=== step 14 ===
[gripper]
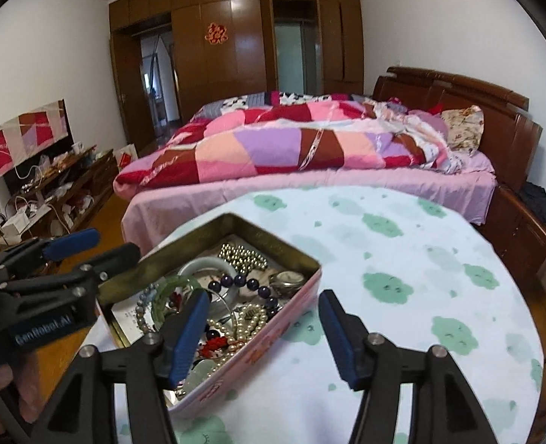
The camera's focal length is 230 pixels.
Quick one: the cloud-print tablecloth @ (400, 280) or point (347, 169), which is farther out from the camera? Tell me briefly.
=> Probably point (347, 169).
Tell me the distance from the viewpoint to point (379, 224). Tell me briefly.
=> Maybe 333 mm.
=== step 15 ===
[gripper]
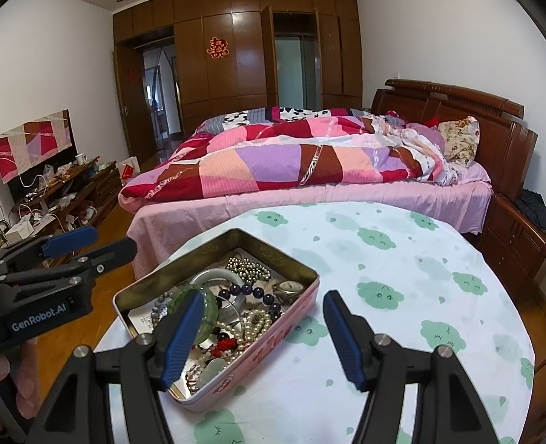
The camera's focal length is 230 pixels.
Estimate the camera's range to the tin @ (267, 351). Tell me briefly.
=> About 206 mm.
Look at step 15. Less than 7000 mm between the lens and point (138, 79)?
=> yes
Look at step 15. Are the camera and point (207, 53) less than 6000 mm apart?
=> yes
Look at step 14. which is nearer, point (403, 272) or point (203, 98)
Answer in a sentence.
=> It looks like point (403, 272) is nearer.
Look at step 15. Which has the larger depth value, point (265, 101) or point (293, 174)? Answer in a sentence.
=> Point (265, 101) is further.
